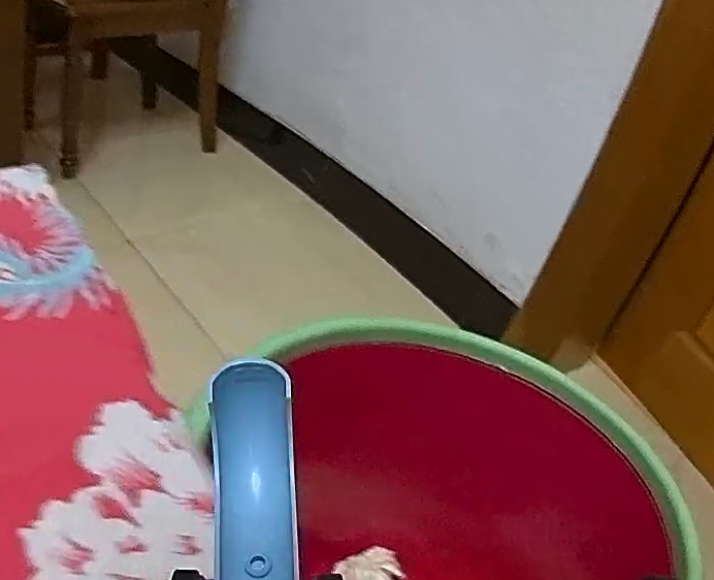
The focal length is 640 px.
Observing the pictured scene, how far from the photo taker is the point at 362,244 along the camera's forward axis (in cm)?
146.4

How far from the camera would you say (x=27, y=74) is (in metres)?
1.528

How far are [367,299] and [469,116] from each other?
0.425 m

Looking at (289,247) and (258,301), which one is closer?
(258,301)

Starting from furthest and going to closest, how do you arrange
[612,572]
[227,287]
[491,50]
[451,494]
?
[227,287] → [491,50] → [451,494] → [612,572]

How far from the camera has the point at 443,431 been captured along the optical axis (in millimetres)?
379

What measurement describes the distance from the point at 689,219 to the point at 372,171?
2.244ft

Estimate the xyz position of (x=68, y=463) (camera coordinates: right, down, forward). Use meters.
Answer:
(-0.099, 0.058, 0.196)

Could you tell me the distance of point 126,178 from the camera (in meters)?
1.465

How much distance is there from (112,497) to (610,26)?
1.028 metres

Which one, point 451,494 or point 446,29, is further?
point 446,29

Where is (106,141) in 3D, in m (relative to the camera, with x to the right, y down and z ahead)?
(-0.650, -0.422, 1.596)

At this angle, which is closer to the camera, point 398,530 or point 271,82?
point 398,530

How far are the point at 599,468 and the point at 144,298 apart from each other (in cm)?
96.7

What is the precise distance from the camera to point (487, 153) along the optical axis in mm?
1185

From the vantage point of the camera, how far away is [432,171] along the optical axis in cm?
129.7

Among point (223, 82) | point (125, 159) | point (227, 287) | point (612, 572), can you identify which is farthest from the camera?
point (223, 82)

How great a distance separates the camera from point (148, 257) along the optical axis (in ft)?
4.049

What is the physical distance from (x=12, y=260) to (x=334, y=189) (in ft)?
4.138

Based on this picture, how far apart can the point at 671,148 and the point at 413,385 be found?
85.0cm

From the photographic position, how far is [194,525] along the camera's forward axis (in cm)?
19.1

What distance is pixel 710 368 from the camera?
45.37 inches

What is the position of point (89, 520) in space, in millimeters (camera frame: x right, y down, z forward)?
(-86, 72, 181)
